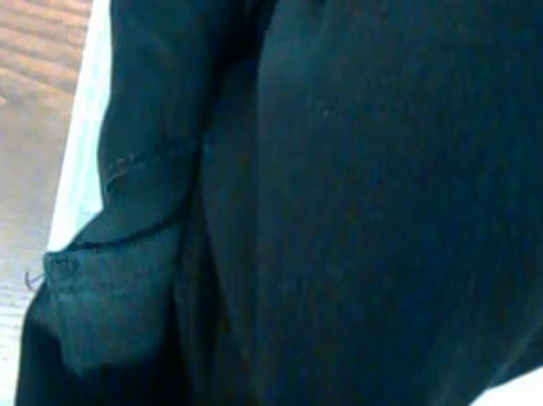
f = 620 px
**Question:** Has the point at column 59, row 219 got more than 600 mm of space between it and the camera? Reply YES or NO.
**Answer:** NO.

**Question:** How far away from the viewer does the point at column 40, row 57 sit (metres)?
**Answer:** ~0.404 m.

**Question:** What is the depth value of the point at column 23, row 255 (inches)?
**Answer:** ~16.1 in.

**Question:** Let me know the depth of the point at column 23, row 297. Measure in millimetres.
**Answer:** ~411 mm.

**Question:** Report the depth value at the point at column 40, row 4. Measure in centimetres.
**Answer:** ~40.2 cm.

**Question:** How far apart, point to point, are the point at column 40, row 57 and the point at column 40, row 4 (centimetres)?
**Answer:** ~3.2 cm.

